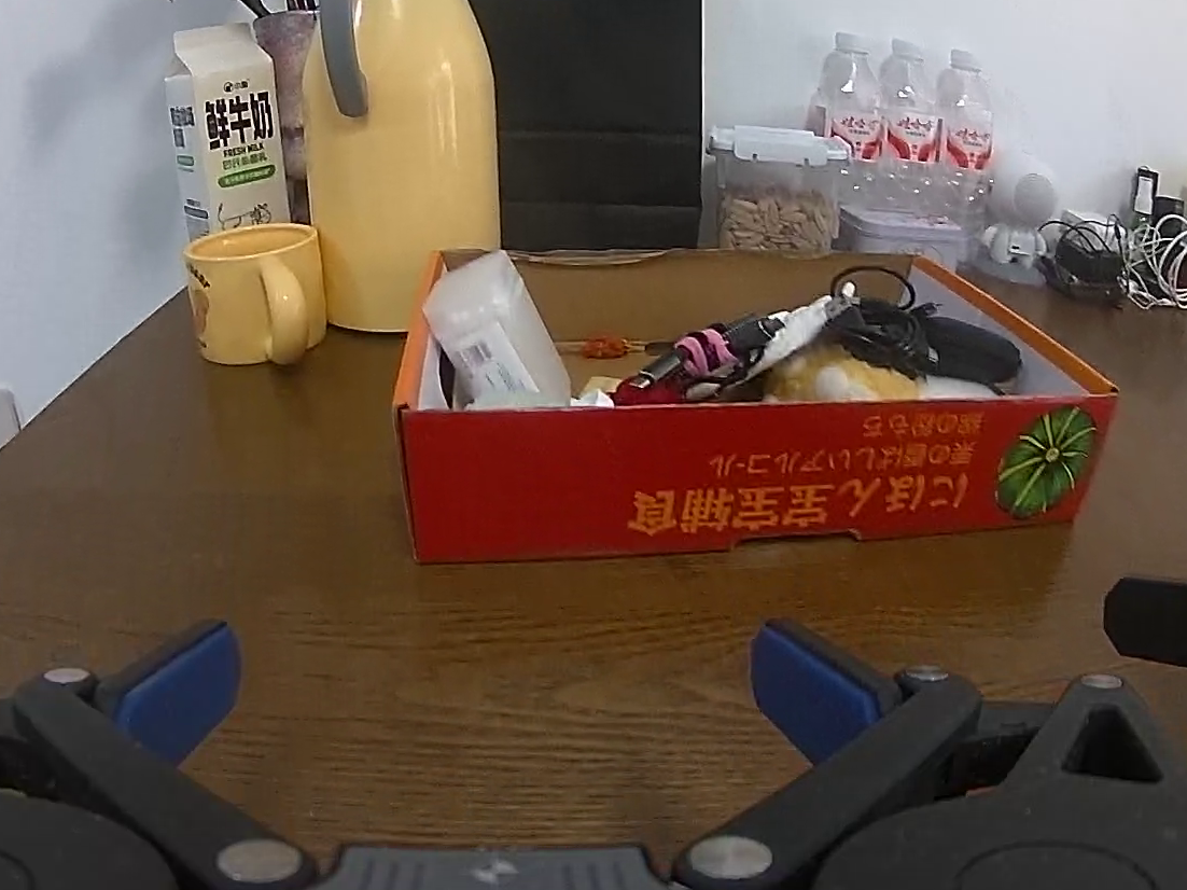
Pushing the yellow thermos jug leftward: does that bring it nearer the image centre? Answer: No.
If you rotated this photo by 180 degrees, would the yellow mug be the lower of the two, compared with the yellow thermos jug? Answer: No.
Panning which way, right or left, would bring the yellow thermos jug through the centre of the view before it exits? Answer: Left.
